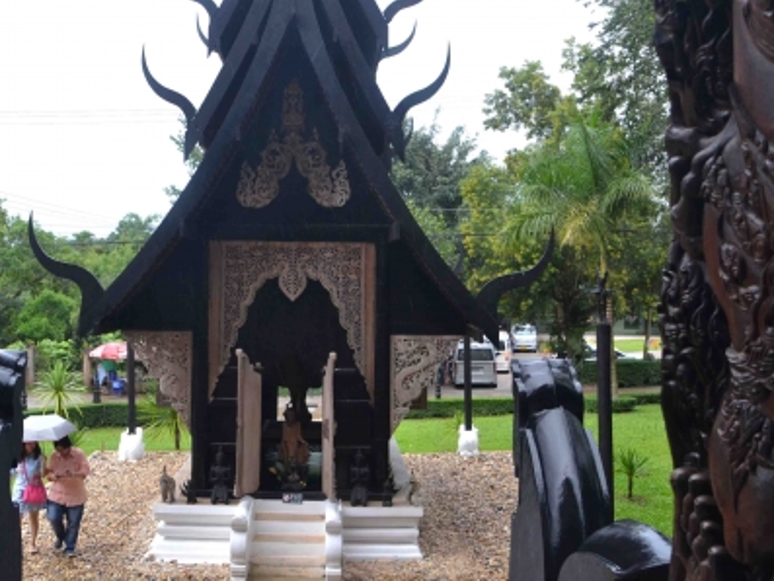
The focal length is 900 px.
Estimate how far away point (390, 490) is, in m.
8.961
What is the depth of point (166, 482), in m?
8.668
